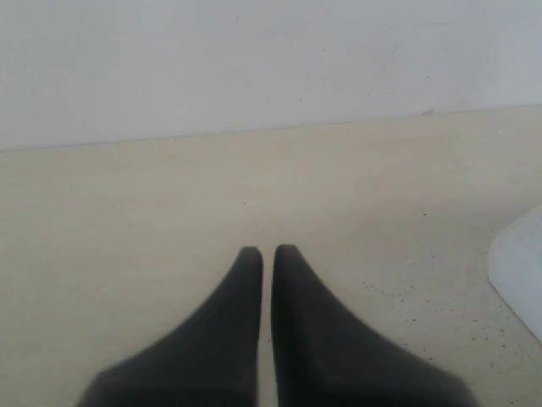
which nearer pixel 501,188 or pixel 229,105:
Pixel 501,188.
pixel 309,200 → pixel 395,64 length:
31 centimeters.
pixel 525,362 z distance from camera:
31 centimeters.
